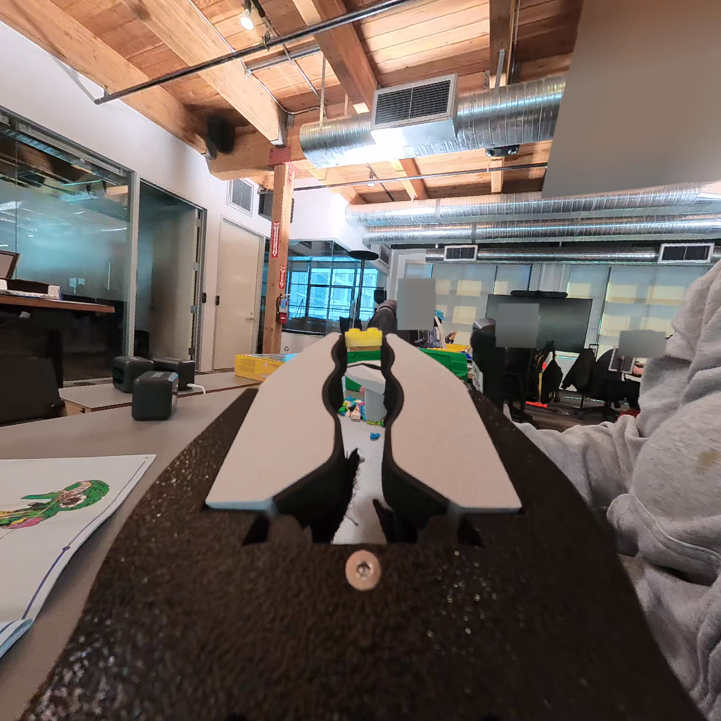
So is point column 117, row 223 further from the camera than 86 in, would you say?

yes

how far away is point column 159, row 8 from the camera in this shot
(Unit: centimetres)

The depth is 232 cm.

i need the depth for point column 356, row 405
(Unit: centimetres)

60 cm.

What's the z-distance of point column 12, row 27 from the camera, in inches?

98 in.

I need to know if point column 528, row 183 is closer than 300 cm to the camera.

no

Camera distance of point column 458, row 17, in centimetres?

It's about 241 cm away.

